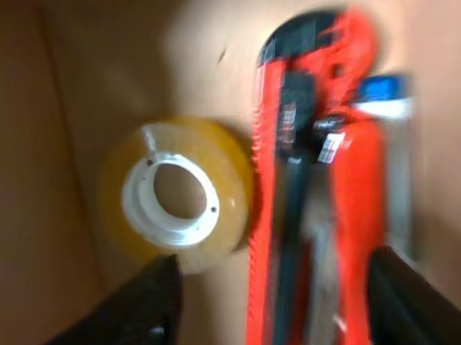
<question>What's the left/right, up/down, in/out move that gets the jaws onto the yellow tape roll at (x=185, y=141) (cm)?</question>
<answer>left 3.3, up 0.9, forward 6.2</answer>
